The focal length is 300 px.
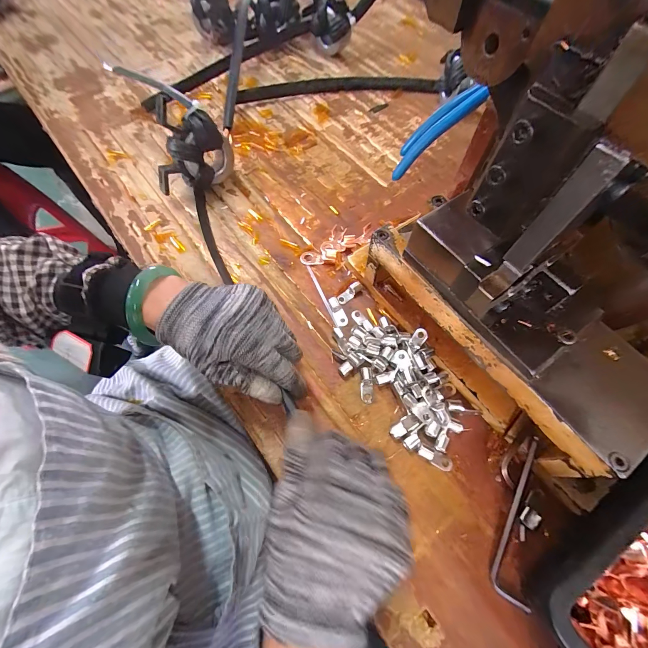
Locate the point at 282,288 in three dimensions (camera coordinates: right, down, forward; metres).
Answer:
(-0.048, -0.041, 0.346)

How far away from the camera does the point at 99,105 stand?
0.499 meters

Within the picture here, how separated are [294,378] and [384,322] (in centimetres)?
12.6

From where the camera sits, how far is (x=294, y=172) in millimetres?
429

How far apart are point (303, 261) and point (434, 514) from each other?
283 mm

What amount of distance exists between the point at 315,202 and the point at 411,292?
217 millimetres

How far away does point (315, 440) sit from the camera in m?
0.197

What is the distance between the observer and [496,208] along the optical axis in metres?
0.151

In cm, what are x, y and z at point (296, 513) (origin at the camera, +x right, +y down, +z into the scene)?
(-1.6, 10.7, 17.1)

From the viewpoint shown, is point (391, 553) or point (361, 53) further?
point (361, 53)

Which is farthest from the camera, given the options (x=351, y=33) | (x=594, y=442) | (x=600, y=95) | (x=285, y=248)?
(x=351, y=33)

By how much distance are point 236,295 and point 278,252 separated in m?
0.137

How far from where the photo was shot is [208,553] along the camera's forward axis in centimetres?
29.7

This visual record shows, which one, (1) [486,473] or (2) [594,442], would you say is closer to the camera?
(2) [594,442]

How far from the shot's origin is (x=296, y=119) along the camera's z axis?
0.481 metres

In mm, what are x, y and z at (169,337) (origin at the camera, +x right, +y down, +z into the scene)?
(-123, 11, 239)

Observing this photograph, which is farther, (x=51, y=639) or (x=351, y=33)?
(x=351, y=33)

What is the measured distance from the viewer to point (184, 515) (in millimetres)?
294

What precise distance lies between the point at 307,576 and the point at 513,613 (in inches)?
6.88

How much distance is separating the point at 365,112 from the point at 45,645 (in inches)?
24.69

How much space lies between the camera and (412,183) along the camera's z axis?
0.417 metres

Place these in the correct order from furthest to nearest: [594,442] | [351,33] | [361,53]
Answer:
[361,53] → [351,33] → [594,442]

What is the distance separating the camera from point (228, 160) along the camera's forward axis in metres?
0.397
